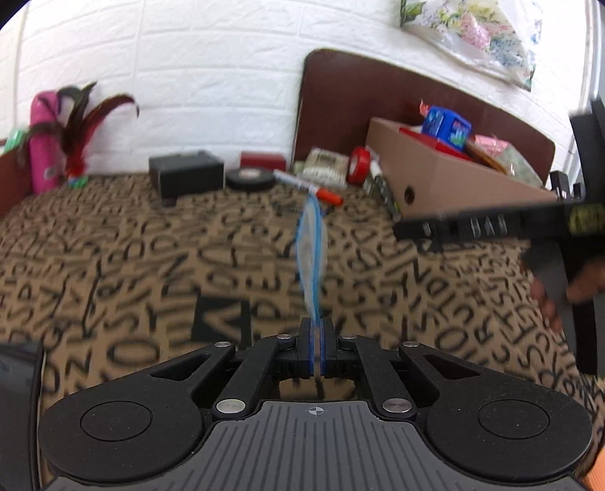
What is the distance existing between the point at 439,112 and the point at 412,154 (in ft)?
0.313

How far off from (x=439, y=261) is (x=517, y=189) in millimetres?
189

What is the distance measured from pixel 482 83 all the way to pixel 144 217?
30.43 inches

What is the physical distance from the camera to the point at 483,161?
1.185 feet

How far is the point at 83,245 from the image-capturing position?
0.789 ft

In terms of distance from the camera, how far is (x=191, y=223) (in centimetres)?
30.6

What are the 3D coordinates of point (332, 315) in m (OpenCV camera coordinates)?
(0.016, 0.049, 0.229)

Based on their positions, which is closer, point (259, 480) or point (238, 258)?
point (259, 480)

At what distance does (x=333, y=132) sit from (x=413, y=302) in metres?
0.386

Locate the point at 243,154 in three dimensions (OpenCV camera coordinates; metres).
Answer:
(-0.126, -0.185, 0.478)

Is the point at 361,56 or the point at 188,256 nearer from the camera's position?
the point at 188,256

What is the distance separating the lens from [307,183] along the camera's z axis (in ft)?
1.375

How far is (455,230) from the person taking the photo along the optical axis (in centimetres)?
15.7

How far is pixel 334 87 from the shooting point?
459mm

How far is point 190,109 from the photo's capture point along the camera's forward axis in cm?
43.1

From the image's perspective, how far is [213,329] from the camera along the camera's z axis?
0.630ft

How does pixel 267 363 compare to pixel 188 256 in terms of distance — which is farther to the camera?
pixel 188 256

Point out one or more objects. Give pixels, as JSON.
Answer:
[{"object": "small blue racket", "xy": [311, 249]}]
